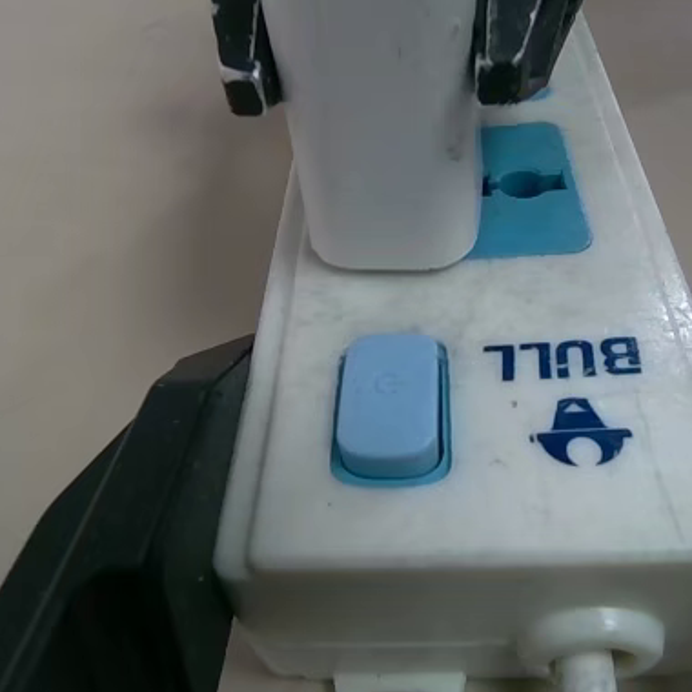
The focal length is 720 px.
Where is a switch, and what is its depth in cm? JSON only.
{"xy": [390, 377], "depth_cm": 8.4}
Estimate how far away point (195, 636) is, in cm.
6.8
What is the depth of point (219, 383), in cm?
8.4
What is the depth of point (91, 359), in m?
0.14
